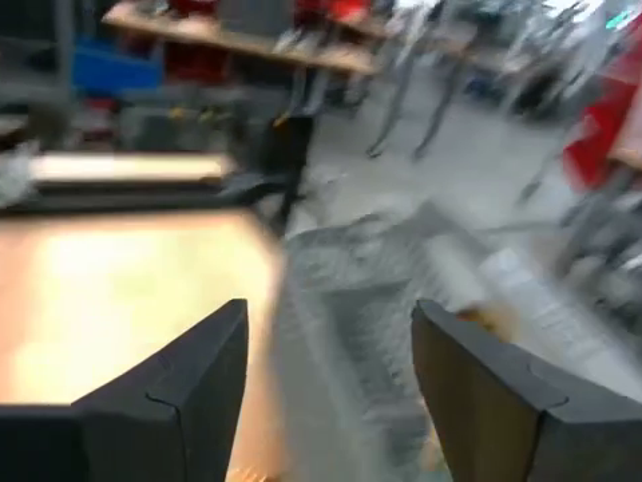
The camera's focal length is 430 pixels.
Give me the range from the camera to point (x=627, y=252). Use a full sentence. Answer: Point (x=627, y=252) lies at roughly 2.534 meters from the camera.
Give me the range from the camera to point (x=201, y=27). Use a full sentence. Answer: Point (x=201, y=27) lies at roughly 2.819 meters from the camera.
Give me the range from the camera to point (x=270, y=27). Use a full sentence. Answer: Point (x=270, y=27) lies at roughly 2.870 meters from the camera.
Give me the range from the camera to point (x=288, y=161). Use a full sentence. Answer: Point (x=288, y=161) lies at roughly 2.633 meters from the camera.
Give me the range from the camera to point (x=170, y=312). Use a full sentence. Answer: Point (x=170, y=312) lies at roughly 0.425 meters from the camera.
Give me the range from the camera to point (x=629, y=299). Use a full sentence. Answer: Point (x=629, y=299) lies at roughly 2.491 meters from the camera.
